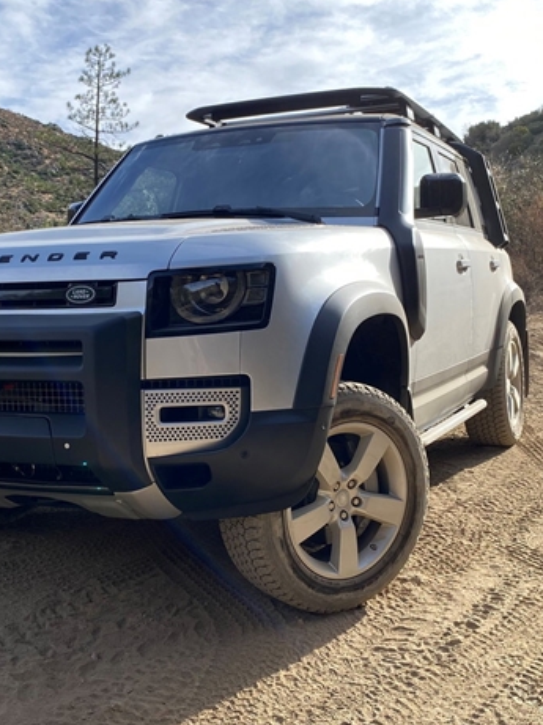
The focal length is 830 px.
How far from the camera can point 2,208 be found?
8972 millimetres

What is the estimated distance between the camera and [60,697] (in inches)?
102

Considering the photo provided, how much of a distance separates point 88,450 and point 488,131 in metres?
61.5

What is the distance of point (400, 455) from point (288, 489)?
2.44 feet

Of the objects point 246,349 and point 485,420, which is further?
point 485,420

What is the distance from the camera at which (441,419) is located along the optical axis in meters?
4.51

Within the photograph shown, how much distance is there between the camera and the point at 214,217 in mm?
3608

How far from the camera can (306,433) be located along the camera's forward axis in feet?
8.99

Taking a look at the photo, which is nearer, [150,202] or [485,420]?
[150,202]

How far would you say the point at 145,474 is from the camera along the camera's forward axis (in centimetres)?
259

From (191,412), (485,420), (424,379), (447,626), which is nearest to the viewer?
(191,412)

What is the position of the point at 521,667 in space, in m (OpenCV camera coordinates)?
(0.85, 1.04, 2.88)

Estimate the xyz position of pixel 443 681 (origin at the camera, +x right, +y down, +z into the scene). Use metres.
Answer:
(0.57, 1.06, 2.78)

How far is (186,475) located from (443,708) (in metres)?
1.08

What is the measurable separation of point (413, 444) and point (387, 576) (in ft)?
1.73

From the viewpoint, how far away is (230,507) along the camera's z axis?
2686mm

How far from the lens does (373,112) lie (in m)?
4.76

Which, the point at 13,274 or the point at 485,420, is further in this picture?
the point at 485,420

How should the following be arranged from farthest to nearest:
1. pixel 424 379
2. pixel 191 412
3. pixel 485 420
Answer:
1. pixel 485 420
2. pixel 424 379
3. pixel 191 412

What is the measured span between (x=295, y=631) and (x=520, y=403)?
3675 millimetres

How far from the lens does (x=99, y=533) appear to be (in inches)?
153

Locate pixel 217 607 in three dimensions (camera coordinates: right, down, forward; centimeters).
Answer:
(-21, 96, 321)

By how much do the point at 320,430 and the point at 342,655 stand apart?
0.82 metres
